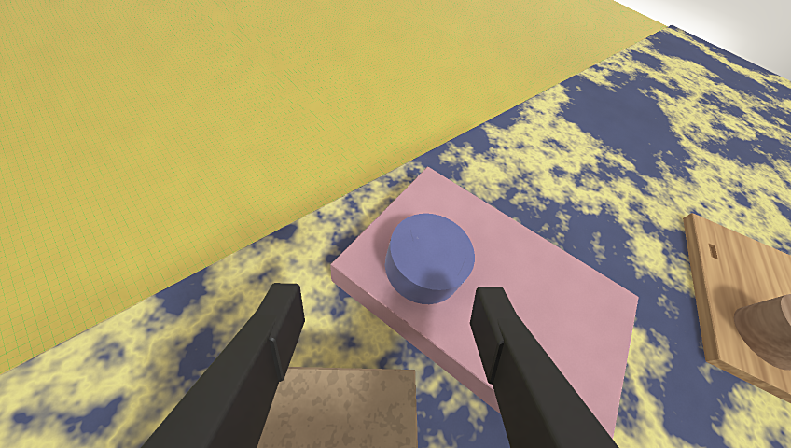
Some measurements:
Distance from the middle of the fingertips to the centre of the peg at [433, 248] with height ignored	44mm
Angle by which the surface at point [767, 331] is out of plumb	0°
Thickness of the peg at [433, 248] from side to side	44mm
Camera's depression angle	55°
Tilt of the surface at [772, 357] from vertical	0°
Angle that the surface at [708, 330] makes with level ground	89°
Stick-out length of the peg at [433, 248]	20mm
